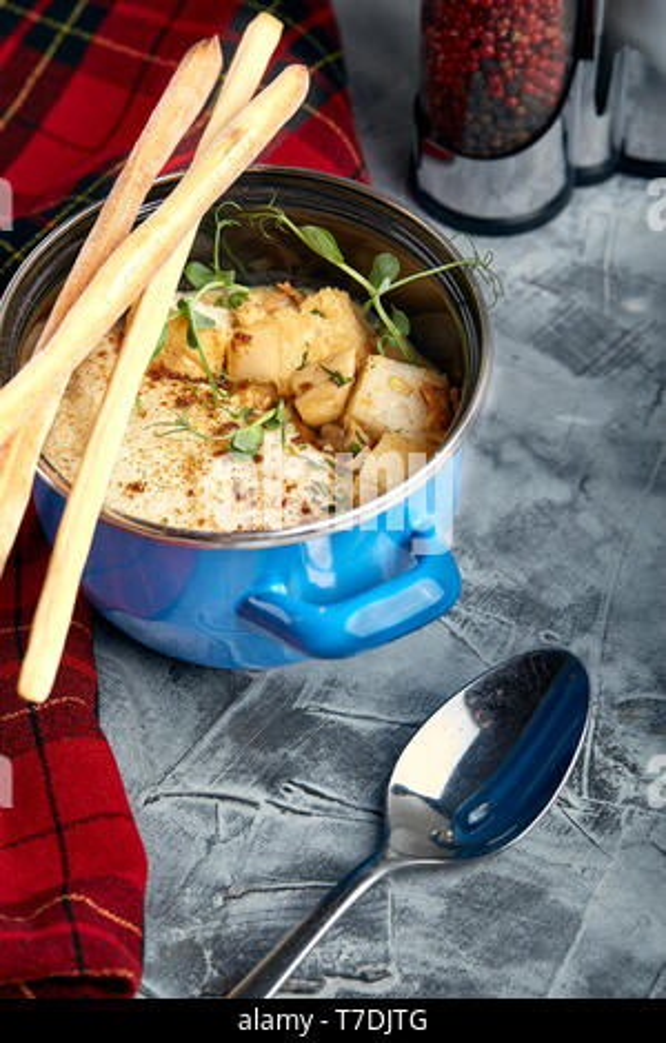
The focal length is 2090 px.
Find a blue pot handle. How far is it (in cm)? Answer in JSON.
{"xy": [360, 609], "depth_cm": 52.5}
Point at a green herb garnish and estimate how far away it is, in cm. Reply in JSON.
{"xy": [376, 276], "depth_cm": 58.7}
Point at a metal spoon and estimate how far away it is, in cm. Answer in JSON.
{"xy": [460, 786], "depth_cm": 54.9}
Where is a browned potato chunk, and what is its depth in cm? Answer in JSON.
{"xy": [291, 333], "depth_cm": 57.4}
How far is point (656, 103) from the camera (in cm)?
69.3
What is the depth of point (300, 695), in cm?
57.9
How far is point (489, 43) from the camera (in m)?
0.643
